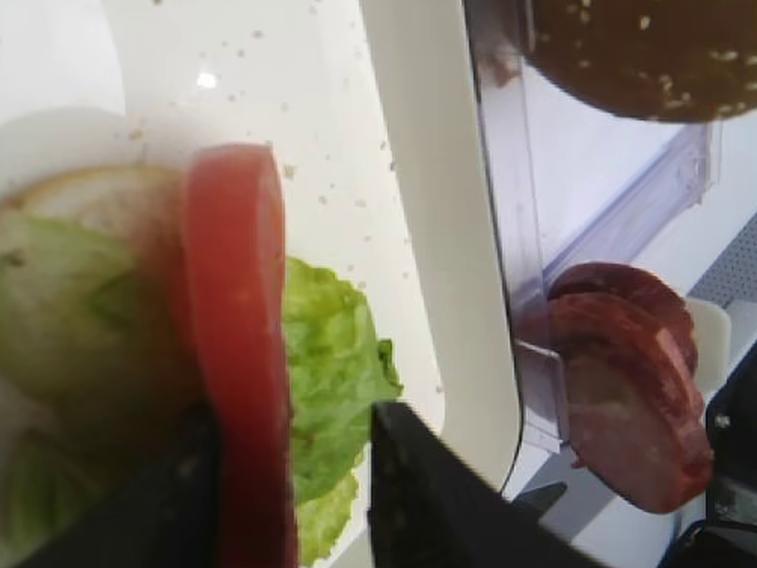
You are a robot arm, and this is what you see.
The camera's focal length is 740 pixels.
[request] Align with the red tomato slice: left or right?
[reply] Relative to the end effector, the red tomato slice falls on the left.
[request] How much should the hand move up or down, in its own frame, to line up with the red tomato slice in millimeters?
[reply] In the end effector frame, the vertical misalignment between the approach axis and the red tomato slice is 40 millimetres up.
